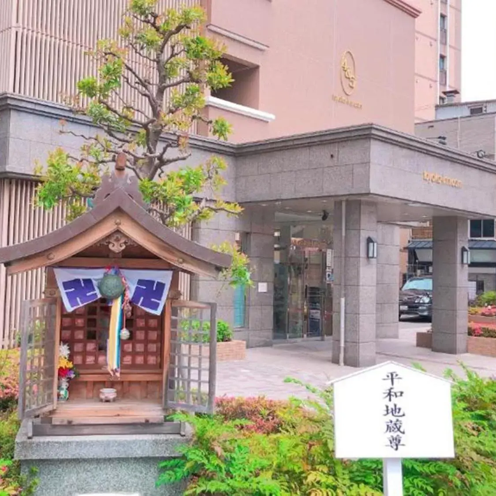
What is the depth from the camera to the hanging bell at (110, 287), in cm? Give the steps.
Edges: (110, 272), (110, 300)
True span across the line of sight ≈ 27.1 cm
Apparent span = 300 − 272 = 28 px
Focal length ≈ 600 px
Distance = focal length × true span ÷ apparent span = 600 × 27.1 ÷ 28 = 580.7 cm
